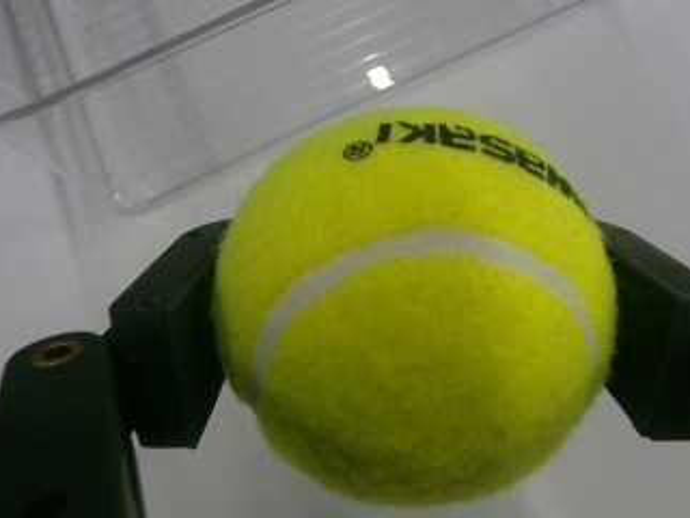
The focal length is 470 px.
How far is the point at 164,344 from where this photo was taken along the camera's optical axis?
71mm

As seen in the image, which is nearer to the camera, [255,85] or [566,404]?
[566,404]

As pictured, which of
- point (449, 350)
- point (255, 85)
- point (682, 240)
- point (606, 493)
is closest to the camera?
point (449, 350)

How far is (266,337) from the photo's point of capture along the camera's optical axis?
6.6 centimetres

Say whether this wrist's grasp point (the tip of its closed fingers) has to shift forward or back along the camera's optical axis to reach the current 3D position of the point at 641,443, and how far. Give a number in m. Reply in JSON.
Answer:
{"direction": "forward", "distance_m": 0.055}

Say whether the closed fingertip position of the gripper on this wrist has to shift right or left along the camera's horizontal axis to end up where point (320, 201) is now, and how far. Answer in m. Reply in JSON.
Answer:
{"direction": "left", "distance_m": 0.018}

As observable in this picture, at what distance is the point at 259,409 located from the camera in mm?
70

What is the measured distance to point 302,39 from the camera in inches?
9.14

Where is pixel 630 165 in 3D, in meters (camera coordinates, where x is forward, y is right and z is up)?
(0.195, 0.123, 0.040)

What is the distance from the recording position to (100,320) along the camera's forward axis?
8.01 inches

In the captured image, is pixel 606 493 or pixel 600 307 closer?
pixel 600 307

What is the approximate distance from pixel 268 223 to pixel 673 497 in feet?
0.60

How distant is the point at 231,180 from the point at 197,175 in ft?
0.05

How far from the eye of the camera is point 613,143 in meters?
0.20

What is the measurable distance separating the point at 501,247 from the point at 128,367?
0.06m

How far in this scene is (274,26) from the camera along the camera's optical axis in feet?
0.78

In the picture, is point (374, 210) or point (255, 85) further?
point (255, 85)

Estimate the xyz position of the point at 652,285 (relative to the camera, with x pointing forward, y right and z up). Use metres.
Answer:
(0.074, 0.050, -0.004)

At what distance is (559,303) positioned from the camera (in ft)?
0.20

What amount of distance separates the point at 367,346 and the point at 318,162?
0.03m

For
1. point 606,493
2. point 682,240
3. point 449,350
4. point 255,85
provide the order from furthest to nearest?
1. point 255,85
2. point 682,240
3. point 606,493
4. point 449,350

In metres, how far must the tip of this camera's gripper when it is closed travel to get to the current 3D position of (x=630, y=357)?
0.05

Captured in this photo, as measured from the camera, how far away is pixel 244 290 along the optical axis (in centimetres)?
6.9

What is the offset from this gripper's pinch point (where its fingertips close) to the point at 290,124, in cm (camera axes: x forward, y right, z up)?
(10.7, -4.0, 6.9)

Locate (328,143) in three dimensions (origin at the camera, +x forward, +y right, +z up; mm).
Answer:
(72, -2, 18)

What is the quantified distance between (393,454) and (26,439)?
0.04m
